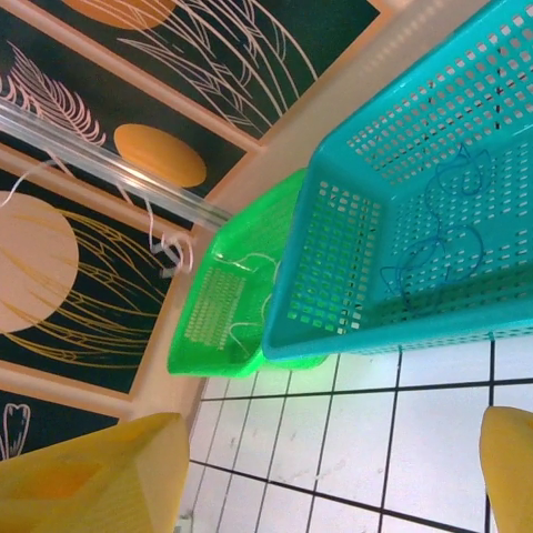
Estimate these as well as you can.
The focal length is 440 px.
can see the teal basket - YES
